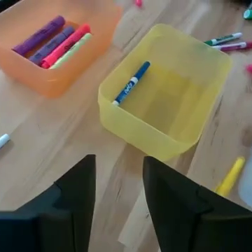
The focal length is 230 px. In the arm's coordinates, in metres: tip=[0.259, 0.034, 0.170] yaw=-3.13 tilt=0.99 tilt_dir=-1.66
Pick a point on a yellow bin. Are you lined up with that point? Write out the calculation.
Yellow bin: pixel (185, 120)
Where the gripper would land if lowered vertically: (88, 236)
Offset right in the image ≈ 0.137 m
Offset up in the image ≈ 0.161 m
Image right, in the arm's axes = (cos(yaw), sin(yaw)) = (cos(-3.13), sin(-3.13)) = (-1.000, -0.012)
Image up, in the arm's axes = (-sin(yaw), cos(yaw)) = (0.012, -1.000)
Move = offset right × image right + offset up × image up = 0.137 × (-1.000, -0.012) + 0.161 × (0.012, -1.000) = (-0.135, -0.163) m
Goal = tip + move = (0.259, 0.034) + (-0.135, -0.163) = (0.124, -0.129) m
Length of the move = √((-0.135)² + (-0.163)²) = 0.212 m
Lined up (within 0.02 m)? 0.212 ≥ 0.02, so no
